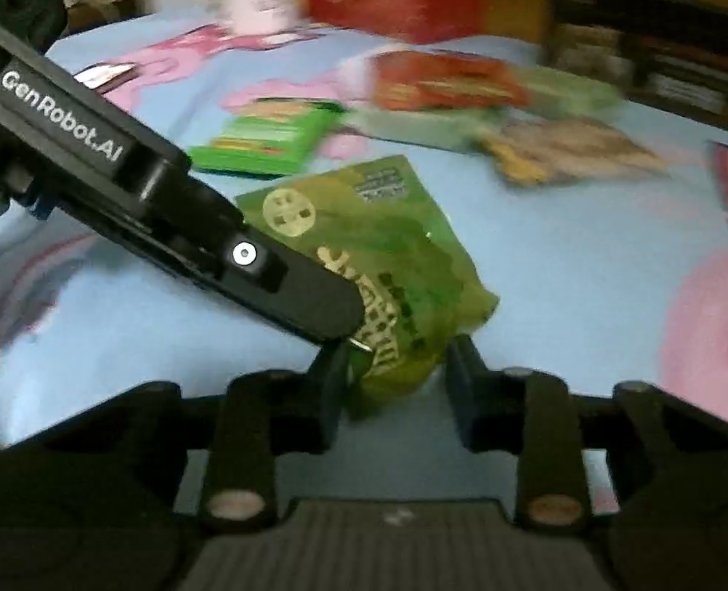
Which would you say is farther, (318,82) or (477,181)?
(318,82)

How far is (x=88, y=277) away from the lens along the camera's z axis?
20.3 centimetres

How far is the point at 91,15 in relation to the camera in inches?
27.91

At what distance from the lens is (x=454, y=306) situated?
0.148m

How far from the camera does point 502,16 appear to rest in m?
0.525

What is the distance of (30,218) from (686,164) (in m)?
0.362

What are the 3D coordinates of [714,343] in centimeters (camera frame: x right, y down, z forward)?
(11.8, 2.0, 15.6)

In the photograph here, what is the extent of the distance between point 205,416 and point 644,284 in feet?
0.538

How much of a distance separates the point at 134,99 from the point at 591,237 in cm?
34.7

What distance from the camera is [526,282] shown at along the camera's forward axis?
0.191 metres

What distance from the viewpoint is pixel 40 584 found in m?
0.045

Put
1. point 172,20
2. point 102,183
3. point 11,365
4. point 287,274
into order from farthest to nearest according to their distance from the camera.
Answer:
point 172,20, point 11,365, point 287,274, point 102,183

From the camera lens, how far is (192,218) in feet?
0.382

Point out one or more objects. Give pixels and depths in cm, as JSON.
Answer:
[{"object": "brown packet", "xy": [569, 148], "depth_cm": 24.0}, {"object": "orange-red packet", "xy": [445, 83], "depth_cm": 28.3}, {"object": "blue sheet", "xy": [591, 264], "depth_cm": 19.5}, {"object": "biscuit box", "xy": [669, 52], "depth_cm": 31.1}, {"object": "bright green packet", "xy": [271, 133], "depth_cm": 28.0}, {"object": "green snack bag", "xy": [394, 264], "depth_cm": 15.1}]

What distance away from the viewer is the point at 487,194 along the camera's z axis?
9.50 inches

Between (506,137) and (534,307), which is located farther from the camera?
(506,137)

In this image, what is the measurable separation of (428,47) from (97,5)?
596mm

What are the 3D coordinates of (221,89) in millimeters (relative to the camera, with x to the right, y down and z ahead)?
(-111, -154, 381)
